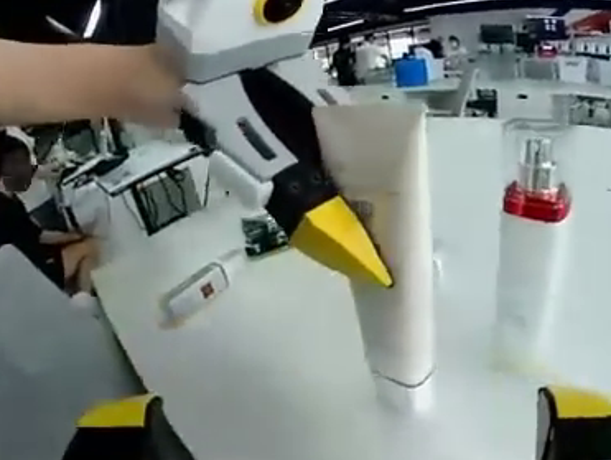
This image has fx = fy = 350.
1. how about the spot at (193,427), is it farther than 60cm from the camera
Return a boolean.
False
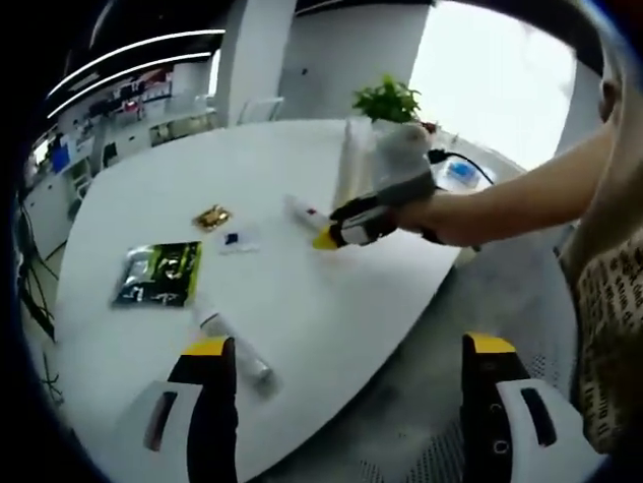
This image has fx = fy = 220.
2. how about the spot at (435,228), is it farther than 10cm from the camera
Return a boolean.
True
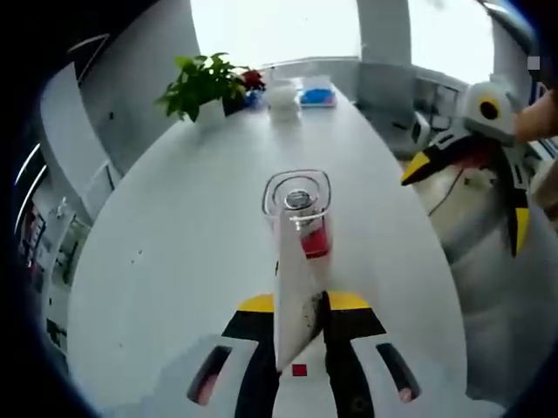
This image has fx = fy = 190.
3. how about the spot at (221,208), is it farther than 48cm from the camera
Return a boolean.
False
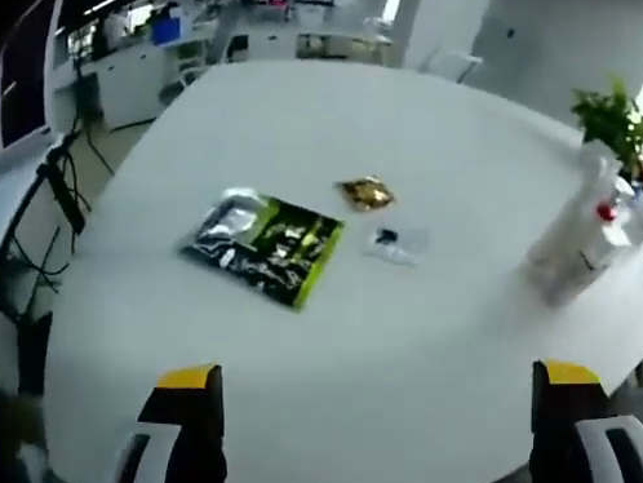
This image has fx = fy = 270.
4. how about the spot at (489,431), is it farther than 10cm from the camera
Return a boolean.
True
